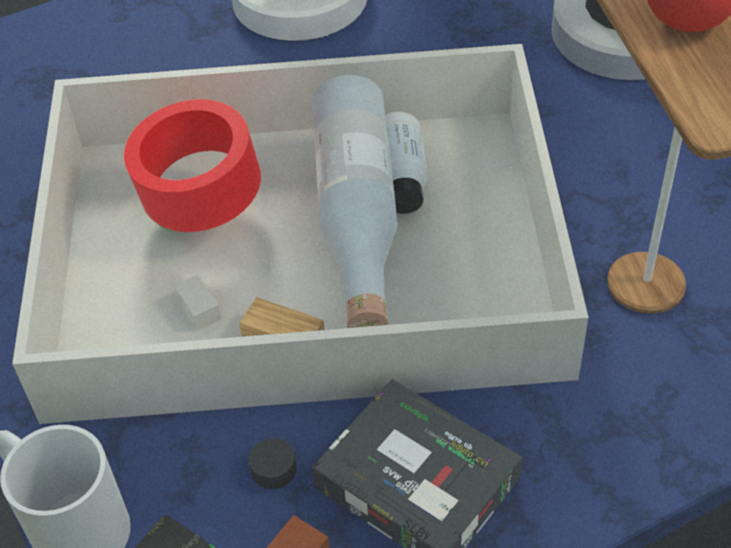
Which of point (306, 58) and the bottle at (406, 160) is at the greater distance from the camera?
Point (306, 58).
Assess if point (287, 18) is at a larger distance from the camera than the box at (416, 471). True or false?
True.
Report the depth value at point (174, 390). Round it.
Approximately 86 cm.
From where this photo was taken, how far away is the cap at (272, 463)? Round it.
Approximately 83 cm.
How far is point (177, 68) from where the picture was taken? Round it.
Approximately 114 cm.
